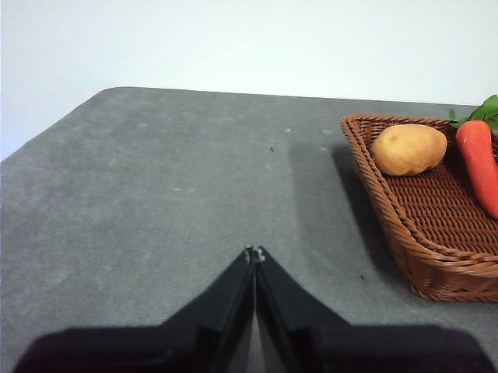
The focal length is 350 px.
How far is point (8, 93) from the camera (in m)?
0.72
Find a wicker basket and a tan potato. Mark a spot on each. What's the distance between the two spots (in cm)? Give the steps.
Wicker basket: pixel (441, 236), depth ≈ 32.9 cm
Tan potato: pixel (405, 149), depth ≈ 39.7 cm
Gap across the image ≈ 8.8 cm
Depth gap = 39.7 − 32.9 = 6.8 cm
Straight-line distance = √(gap across the image² + depth gap²) = √(8.8² + 6.8²) = 11.1 cm
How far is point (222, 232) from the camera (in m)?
0.33
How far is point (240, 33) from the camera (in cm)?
67.3
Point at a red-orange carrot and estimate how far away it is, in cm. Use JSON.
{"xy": [475, 143], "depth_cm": 41.1}
